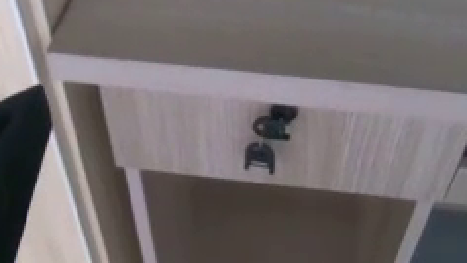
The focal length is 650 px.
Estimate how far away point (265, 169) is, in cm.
51.0
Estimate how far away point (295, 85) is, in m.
0.427
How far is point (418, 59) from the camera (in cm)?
43.8
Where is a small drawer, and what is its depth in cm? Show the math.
Pixel: (352, 152)
Edges: (108, 126), (454, 163)
Apparent span = sqrt((454 - 108)^2 + (163 - 126)^2) = 348 px
True span: about 26.4 cm
Distance from the camera = focal length * true span / apparent span = 650 * 26.4 / 348 = 49.3 cm
